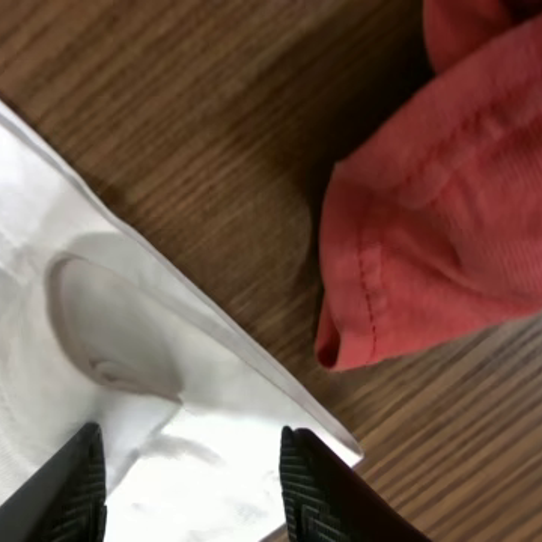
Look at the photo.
Quick one: in the hand's frame, is the red garment seen at [508, 202] up or down from the tool line, and how far? Tell me briefly.
Answer: 0.047 meters up relative to the gripper axis.
In this wrist-cam shot, is the red garment seen at [508, 202] right of the fingers? Write 1 for yes and 0 for no.
Answer: 1
What's the distance from my viewpoint to the red garment seen at [508, 202]? Tell me briefly.
Answer: Depth: 0.083 meters.
